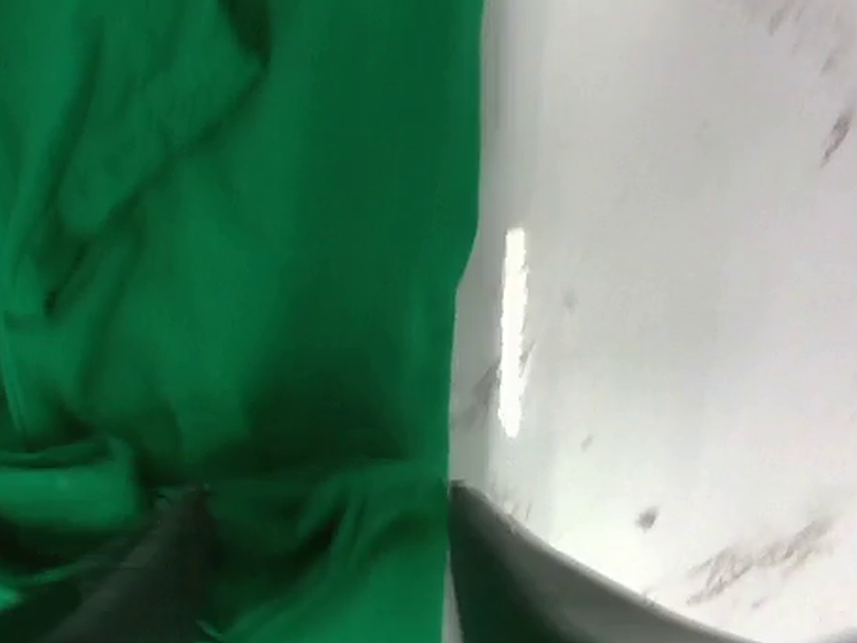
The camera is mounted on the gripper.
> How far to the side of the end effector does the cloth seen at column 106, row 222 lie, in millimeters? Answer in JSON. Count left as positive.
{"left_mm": 48}
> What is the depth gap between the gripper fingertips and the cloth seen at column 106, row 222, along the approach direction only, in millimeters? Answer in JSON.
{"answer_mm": 53}
